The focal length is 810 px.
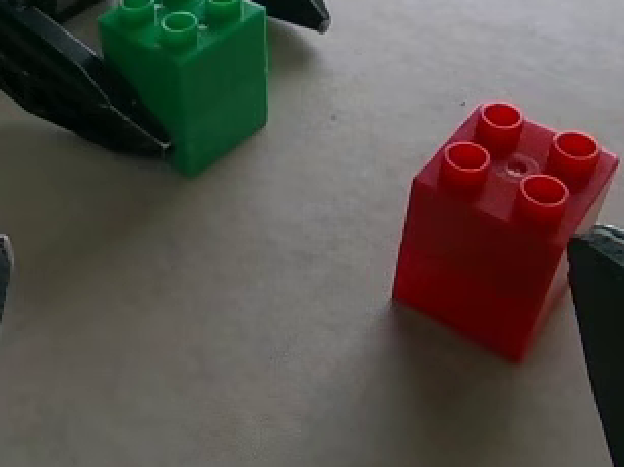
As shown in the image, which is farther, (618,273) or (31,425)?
(31,425)

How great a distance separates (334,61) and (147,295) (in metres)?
0.102

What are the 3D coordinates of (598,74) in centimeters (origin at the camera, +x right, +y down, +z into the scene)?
(8.4, -4.8, 24.3)

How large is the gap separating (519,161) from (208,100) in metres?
0.079

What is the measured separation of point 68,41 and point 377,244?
9.6 centimetres

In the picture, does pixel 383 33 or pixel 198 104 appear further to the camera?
pixel 383 33

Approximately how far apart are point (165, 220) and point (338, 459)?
76 millimetres

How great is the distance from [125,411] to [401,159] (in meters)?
0.100

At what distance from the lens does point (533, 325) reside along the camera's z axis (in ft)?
0.561

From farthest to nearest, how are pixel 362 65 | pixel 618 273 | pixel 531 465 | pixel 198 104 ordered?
pixel 362 65
pixel 198 104
pixel 531 465
pixel 618 273

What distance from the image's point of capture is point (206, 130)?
0.208 m

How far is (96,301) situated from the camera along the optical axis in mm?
182

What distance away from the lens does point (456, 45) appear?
253mm

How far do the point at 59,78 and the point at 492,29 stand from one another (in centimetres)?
13.8

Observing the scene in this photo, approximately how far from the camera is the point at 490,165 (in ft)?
0.550

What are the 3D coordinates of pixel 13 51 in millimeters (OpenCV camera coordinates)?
(-81, -49, 207)

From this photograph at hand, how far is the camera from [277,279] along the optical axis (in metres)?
0.189

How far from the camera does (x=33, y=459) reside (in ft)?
0.509

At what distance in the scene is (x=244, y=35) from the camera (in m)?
0.202

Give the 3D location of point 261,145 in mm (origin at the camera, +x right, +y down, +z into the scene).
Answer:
(-14, -25, 221)

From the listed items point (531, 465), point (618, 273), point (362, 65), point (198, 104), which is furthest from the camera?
point (362, 65)

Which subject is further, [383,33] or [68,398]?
[383,33]

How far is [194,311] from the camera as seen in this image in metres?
0.181
